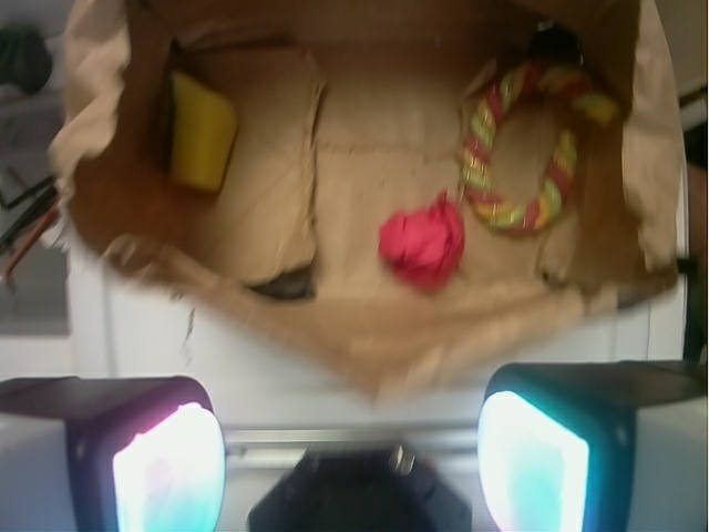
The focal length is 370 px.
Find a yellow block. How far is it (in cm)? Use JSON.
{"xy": [203, 133], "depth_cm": 22.2}
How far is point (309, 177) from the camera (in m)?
0.249
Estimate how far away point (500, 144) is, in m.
0.245
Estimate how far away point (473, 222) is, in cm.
24.7
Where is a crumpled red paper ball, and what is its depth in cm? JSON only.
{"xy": [422, 243], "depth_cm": 21.4}
